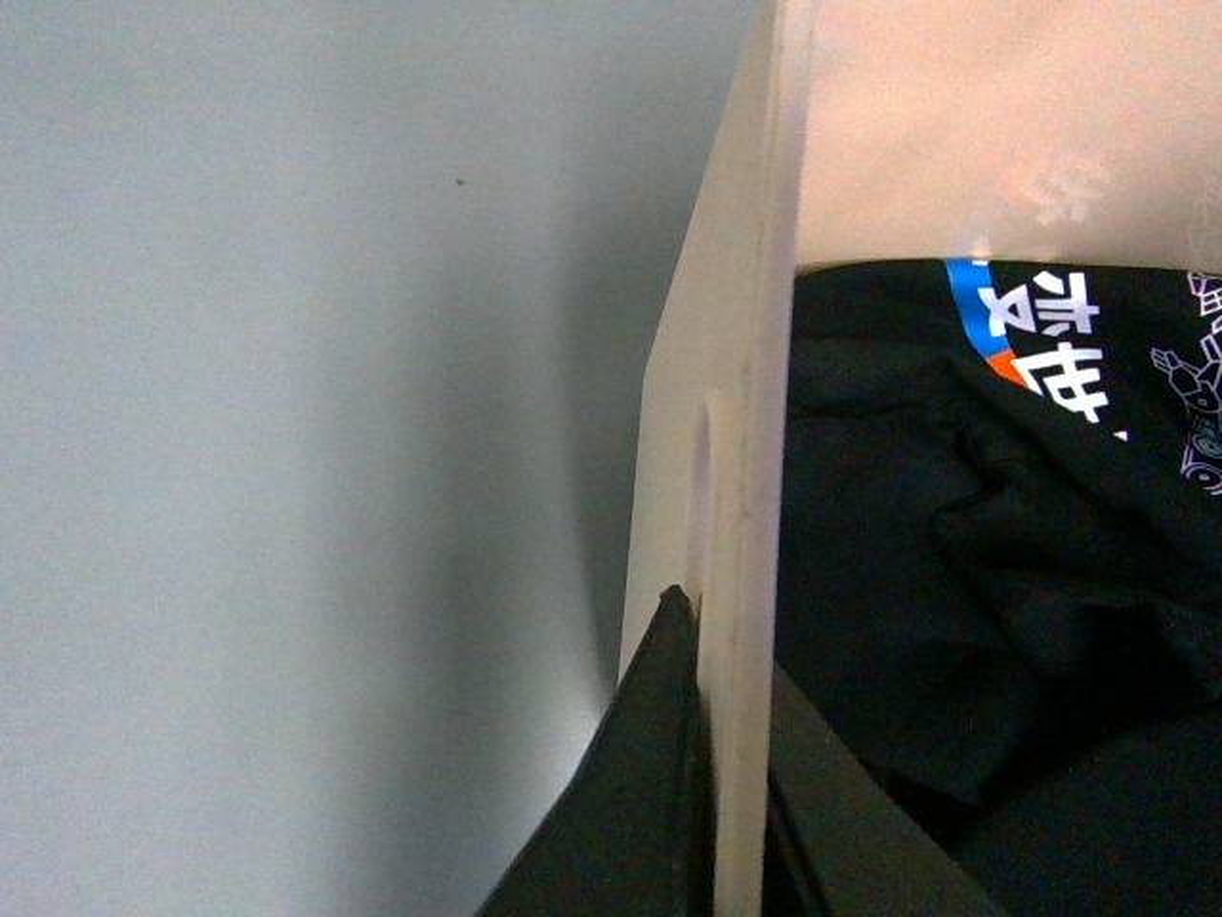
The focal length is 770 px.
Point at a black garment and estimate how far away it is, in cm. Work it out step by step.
Pixel: (999, 591)
Opposite edges: (999, 264), (999, 809)
Size in pixels = 809 - 264 = 545 px
Actual size ≈ 18.6 cm
Distance from the camera = focal length * actual size / size in pixels = 770 * 18.6 / 545 = 26.3 cm
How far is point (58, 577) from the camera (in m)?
0.316
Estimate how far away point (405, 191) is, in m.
0.340
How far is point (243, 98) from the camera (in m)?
0.342
